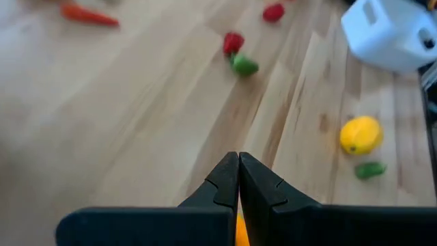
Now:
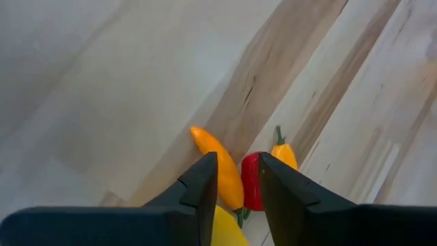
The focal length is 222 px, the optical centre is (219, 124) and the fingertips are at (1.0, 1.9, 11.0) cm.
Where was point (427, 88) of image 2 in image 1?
[332, 151]
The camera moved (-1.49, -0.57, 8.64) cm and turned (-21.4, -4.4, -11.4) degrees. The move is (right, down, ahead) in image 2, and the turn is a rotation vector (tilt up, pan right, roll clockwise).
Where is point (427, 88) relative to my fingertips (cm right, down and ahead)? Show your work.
Same point in image 1: (332, 151)
Lens distortion: small
Without the rotation = (332, 151) rotated by (21.4, 4.4, 11.4) degrees = (356, 92)
Parallax in x = 356 − 427 = -71 px
Pixels from centre = 356 − 219 = 137 px
Depth = (focal length × move right − pixels from centre × move ahead) ÷ parallax = (222 × (-1.49) − 137 × 8.64) ÷ (-71) = (-330.78 − 1183.68) ÷ (-71) = -1514.46 ÷ (-71) = 21.3 cm
Right of the camera ≈ 20.2 cm
Down from the camera ≈ -3.5 cm
Offset = (right, down, depth) − fingertips = (20.2, -3.5, 21.3) − (1.0, 1.9, 11.0) = (19.2, -5.4, 10.3) cm
Is that point where the fingertips would close? no
